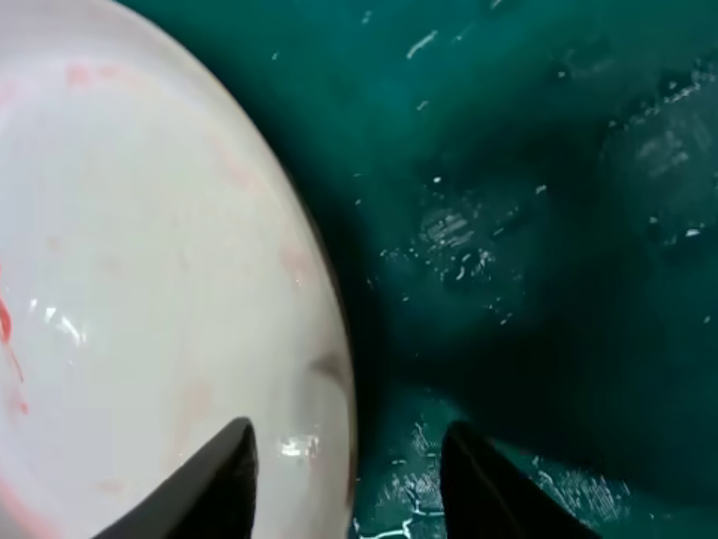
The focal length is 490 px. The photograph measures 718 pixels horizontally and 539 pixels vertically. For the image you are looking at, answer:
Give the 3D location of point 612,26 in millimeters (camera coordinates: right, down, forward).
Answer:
(44, -42, 85)

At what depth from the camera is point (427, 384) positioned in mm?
107

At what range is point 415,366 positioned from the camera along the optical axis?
0.351 feet

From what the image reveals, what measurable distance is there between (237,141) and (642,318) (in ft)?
0.301

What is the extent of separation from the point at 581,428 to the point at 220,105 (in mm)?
104

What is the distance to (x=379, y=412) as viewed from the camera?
0.367 ft

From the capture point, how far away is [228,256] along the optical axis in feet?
0.386

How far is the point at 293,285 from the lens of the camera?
0.112 metres

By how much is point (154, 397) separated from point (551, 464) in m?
0.102

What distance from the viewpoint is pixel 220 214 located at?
116 millimetres

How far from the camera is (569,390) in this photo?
0.317 ft

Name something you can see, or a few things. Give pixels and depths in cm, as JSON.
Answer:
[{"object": "white plate", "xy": [99, 301], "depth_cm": 13.7}, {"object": "wet tray", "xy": [621, 225], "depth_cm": 8.9}]

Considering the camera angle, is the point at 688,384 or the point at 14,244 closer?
the point at 688,384

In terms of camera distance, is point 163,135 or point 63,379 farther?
point 63,379

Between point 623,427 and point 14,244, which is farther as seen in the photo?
point 14,244

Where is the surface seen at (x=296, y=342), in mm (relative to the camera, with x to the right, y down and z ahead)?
(-15, 17, 113)

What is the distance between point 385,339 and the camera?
10.9 centimetres

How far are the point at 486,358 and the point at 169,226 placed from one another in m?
0.084
